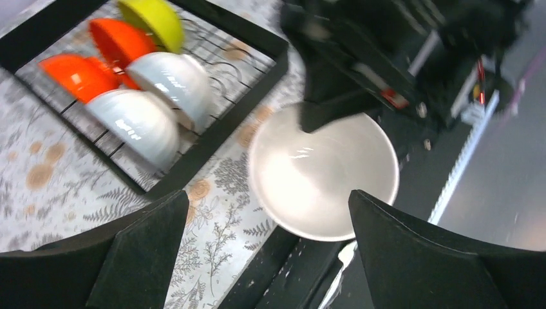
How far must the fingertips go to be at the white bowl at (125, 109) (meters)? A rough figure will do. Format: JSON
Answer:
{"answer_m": 0.23}
